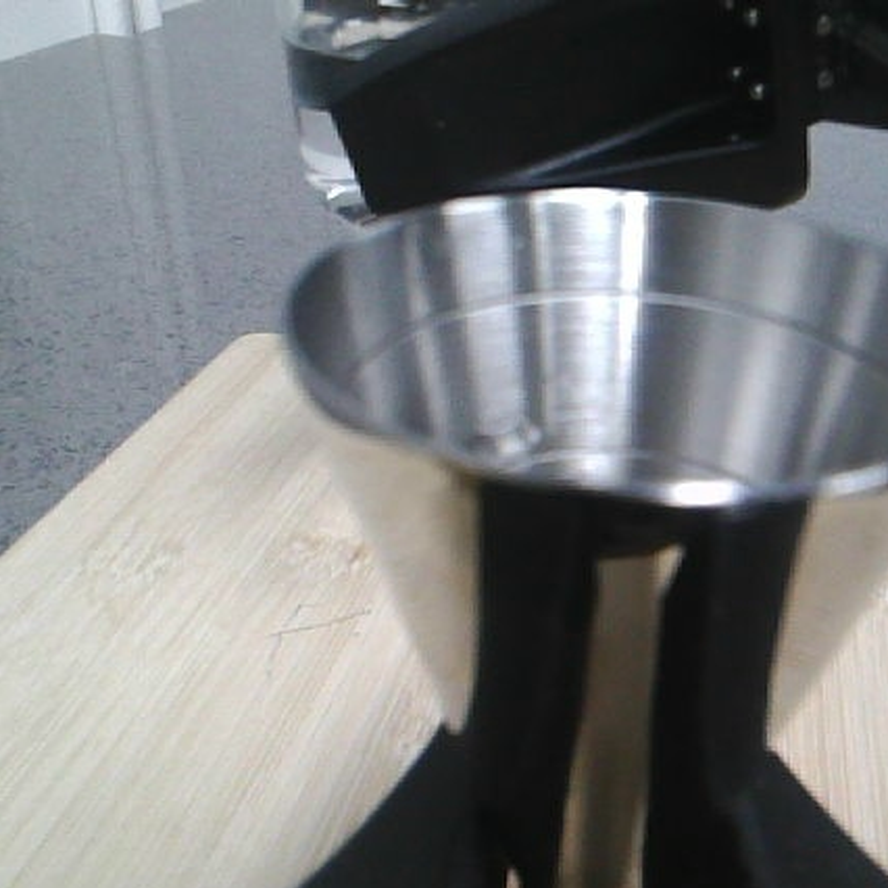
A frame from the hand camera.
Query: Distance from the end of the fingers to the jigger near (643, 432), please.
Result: roughly 4.4 centimetres
